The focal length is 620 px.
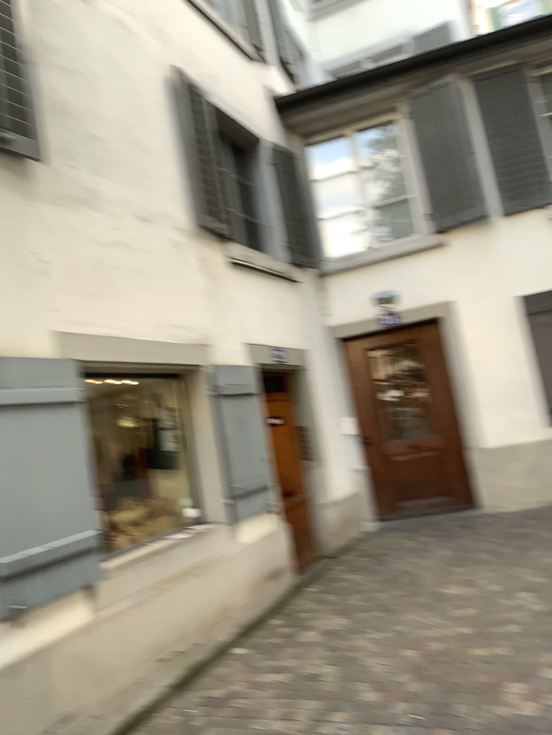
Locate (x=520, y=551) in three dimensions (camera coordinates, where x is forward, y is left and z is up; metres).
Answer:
(4.99, -1.97, -1.51)

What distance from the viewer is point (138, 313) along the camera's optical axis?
409cm

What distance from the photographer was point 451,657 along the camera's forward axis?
338cm

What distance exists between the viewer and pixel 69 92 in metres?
3.90

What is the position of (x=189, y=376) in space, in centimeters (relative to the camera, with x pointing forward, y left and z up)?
(472, 67, -8)

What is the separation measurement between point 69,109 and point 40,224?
0.90 meters

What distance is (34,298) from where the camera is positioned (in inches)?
130

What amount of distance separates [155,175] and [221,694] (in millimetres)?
3545

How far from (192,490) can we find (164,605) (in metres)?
1.16

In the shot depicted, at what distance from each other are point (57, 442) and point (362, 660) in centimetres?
214

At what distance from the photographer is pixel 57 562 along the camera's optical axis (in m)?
3.05

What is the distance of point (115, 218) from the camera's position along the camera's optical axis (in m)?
4.09

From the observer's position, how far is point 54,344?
3375 millimetres

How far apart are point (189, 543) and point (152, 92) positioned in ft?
11.2

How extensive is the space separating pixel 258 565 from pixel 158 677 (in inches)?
53.9

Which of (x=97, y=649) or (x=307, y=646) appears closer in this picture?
(x=97, y=649)

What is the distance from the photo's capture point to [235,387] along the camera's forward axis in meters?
4.86

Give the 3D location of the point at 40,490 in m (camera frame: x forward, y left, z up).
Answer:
(3.05, 1.17, -0.62)

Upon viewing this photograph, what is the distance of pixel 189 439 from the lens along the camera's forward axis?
4.76 metres
